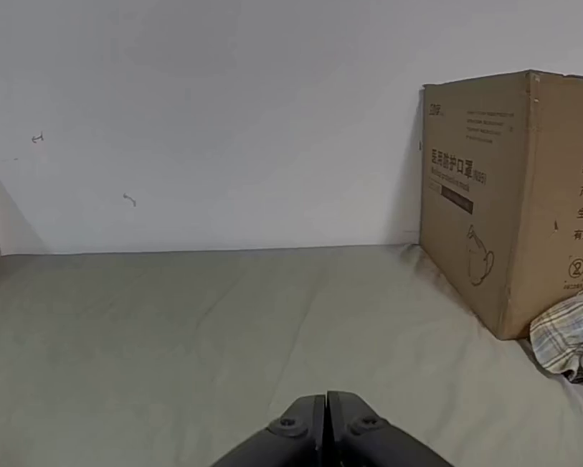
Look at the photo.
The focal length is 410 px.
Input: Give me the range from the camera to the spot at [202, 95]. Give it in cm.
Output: It's about 114.8 centimeters away.
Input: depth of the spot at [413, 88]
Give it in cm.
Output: The camera is 112.9 centimeters from the spot at [413, 88].
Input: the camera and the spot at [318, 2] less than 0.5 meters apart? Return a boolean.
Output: False
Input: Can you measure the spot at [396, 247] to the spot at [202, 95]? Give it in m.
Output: Best guess: 0.744 meters.
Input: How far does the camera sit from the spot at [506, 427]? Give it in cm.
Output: Depth: 47.0 centimeters.
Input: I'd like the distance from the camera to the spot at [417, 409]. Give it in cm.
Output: I'd say 53.3 centimeters.
